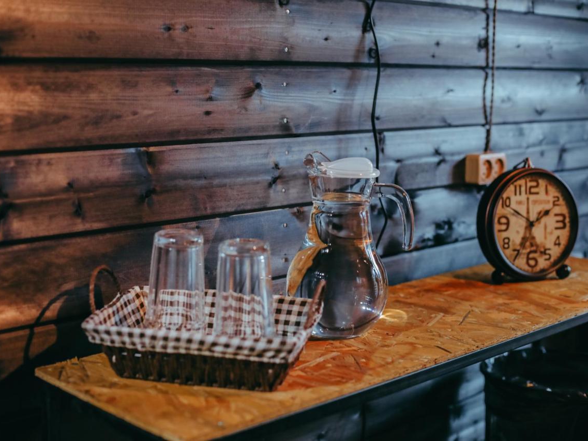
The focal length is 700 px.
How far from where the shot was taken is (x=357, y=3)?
5.06ft

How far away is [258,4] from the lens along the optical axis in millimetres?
1366

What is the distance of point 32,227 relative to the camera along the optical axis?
1.13 metres

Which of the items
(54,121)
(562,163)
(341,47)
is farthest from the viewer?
(562,163)

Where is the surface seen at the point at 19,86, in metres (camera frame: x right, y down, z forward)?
(-0.43, -0.21, 1.09)

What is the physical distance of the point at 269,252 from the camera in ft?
3.60

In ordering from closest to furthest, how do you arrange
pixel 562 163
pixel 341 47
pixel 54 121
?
pixel 54 121 → pixel 341 47 → pixel 562 163

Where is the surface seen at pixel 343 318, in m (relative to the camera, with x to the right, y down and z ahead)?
(0.09, 0.18, 1.26)

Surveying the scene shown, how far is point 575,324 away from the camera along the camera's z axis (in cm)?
146

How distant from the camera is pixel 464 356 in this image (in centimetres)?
121

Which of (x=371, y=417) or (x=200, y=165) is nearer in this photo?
(x=200, y=165)

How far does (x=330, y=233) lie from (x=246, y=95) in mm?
328

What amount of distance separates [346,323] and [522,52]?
1.10 metres

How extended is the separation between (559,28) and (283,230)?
1.16m

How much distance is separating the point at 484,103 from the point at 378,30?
0.45 meters

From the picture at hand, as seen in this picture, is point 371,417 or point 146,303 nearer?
point 146,303

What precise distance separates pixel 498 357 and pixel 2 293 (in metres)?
1.21

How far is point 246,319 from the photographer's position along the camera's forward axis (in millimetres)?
1067

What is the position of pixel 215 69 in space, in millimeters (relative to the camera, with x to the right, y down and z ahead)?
(-148, -286, 1318)

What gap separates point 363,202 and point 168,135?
0.38 m

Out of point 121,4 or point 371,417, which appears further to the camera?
point 371,417

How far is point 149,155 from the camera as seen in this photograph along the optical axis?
4.10ft

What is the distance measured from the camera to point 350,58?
1543mm
